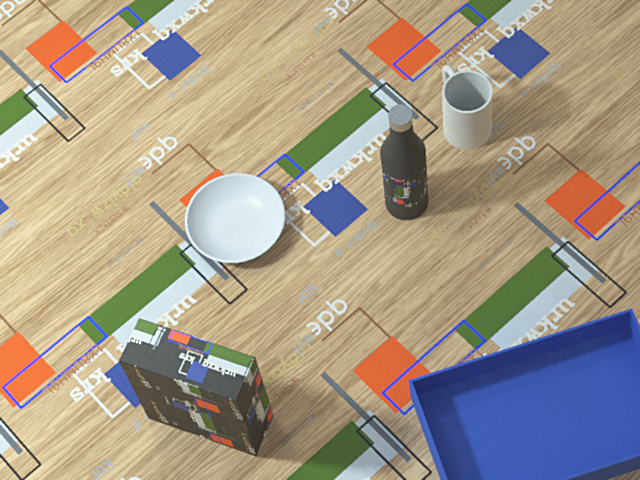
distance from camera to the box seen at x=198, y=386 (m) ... 1.9
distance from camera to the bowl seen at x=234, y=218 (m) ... 2.2
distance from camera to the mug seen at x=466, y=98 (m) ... 2.2
